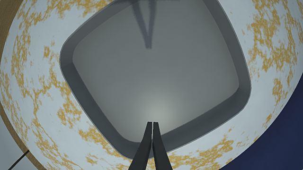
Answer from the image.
**What's the distance to the tray located at (157, 71) from the camera position?**
21.3 centimetres

**Which is closer to the camera if you compare the surface at (186, 152) and the surface at (142, 8)?**
the surface at (142, 8)

**Next: the surface at (170, 158) or the surface at (235, 0), which is closer to the camera?**
the surface at (235, 0)

**In the actual world, the surface at (35, 124) is how far from the tray located at (157, 71)?**
49.2 centimetres

